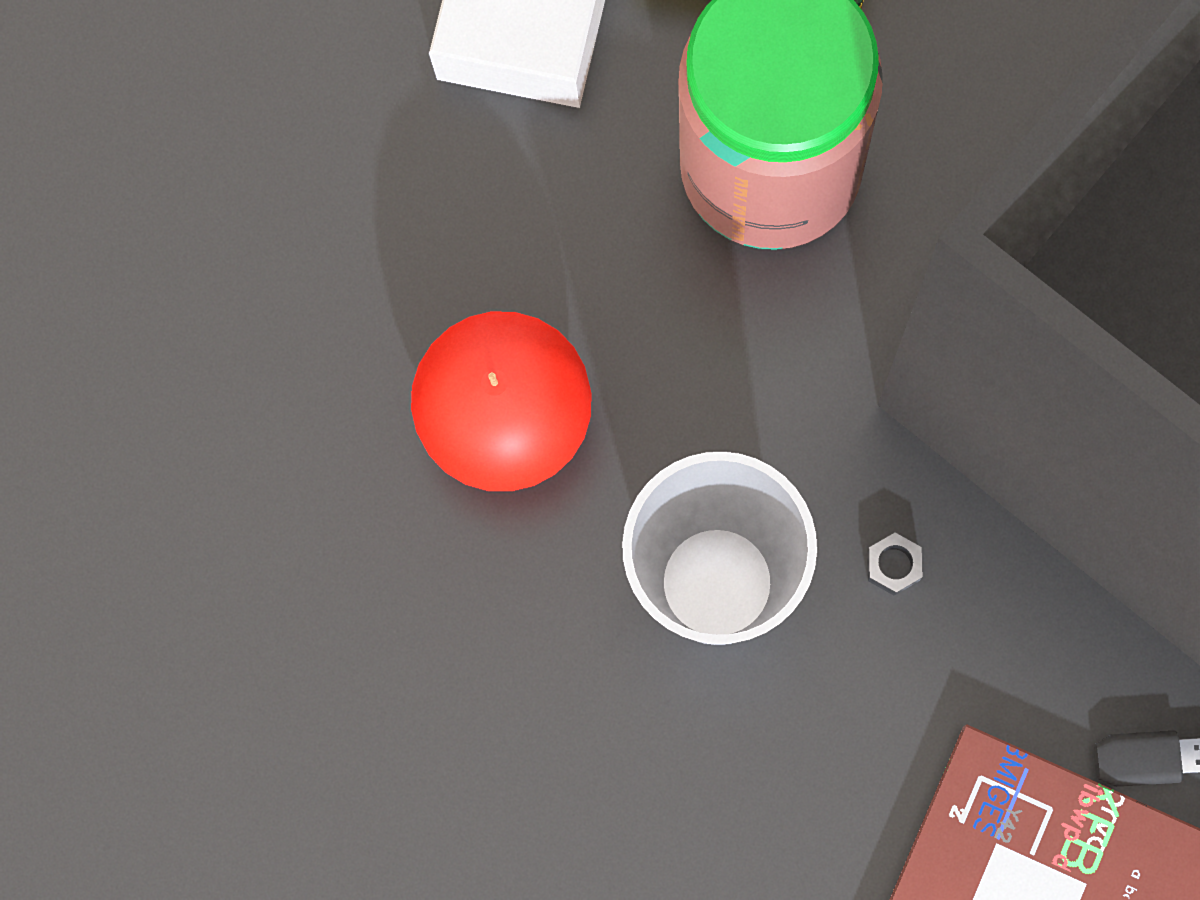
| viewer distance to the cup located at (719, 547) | 0.850 meters |
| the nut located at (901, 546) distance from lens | 0.842 meters |
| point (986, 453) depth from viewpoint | 0.806 meters |
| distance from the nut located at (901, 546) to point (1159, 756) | 0.119 meters |
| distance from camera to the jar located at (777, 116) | 0.766 meters |
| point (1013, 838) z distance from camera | 0.816 meters |
